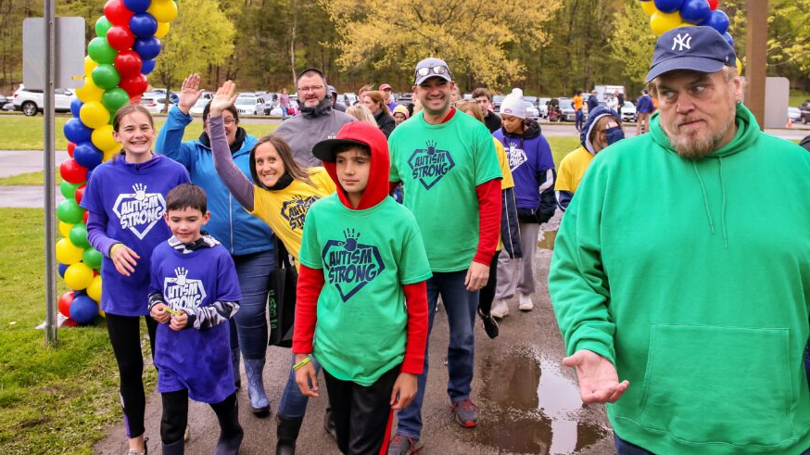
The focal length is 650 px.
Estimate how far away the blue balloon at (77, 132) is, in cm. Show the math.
Edges: (63, 130), (91, 130)
Physical span ~ 26.0 cm
Span in pixels = 91 - 63 = 28 px
Depth = focal length * physical span / span in pixels = 650 * 26.0 / 28 = 603.6 cm
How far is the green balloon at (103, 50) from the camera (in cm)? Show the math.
Edges: (88, 53), (116, 53)
Physical span ~ 26.2 cm
Span in pixels = 116 - 88 = 28 px
Depth = focal length * physical span / span in pixels = 650 * 26.2 / 28 = 608.2 cm
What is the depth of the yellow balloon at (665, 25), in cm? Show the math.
Edges: (650, 27), (678, 14)
Physical span ~ 30.3 cm
Span in pixels = sqrt((678 - 650)**2 + (27 - 14)**2) = 31 px
Depth = focal length * physical span / span in pixels = 650 * 30.3 / 31 = 635.3 cm
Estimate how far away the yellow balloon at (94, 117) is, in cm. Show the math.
Edges: (79, 115), (110, 115)
Physical span ~ 28.2 cm
Span in pixels = 110 - 79 = 31 px
Depth = focal length * physical span / span in pixels = 650 * 28.2 / 31 = 591.3 cm
